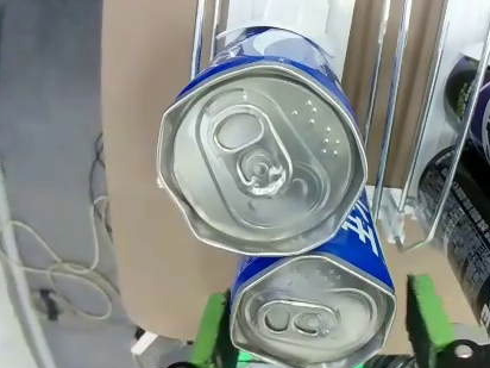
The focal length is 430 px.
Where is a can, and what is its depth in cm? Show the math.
Position in the image: (261, 150)
Edges: (208, 69), (325, 239)
Size in the image = √((325 − 208)² + (239 − 69)²) = 206 px
True size ≈ 5.2 cm
Distance from the camera = focal length × true size ÷ size in the image = 430 × 5.2 ÷ 206 = 10.9 cm
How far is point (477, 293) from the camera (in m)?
0.163
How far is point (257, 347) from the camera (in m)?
0.131
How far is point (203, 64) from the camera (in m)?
0.228
